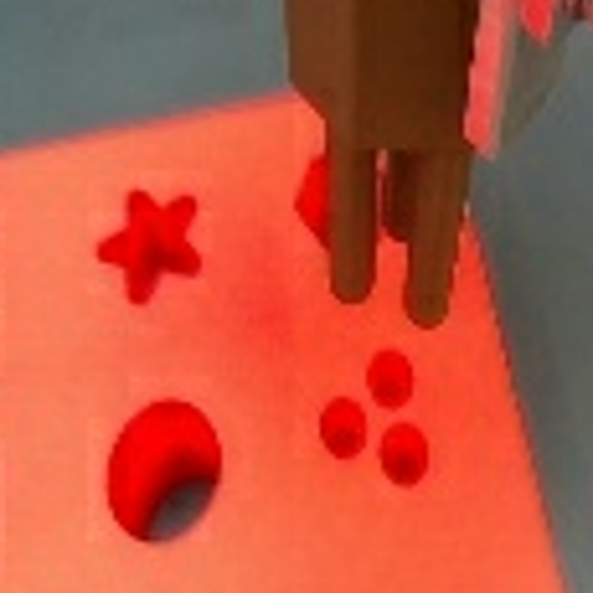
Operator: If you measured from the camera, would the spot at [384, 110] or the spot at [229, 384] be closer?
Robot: the spot at [384, 110]
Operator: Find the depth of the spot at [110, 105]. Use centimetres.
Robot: approx. 38.9 centimeters
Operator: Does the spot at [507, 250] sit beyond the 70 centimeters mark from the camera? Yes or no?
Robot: no
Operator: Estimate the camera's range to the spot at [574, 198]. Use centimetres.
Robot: approx. 34.6 centimeters
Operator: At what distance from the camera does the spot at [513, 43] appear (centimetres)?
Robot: approx. 11.3 centimeters
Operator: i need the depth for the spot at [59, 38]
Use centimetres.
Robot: approx. 41.0 centimeters
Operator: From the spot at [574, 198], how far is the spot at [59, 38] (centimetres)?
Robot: approx. 25.9 centimeters
